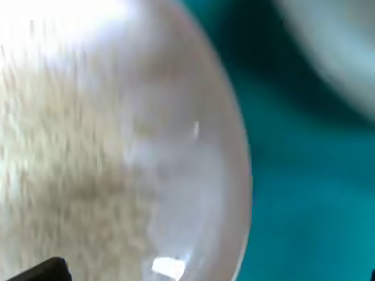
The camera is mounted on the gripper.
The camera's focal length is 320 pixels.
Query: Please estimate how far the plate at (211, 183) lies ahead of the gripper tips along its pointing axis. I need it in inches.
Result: approximately 1.5 in
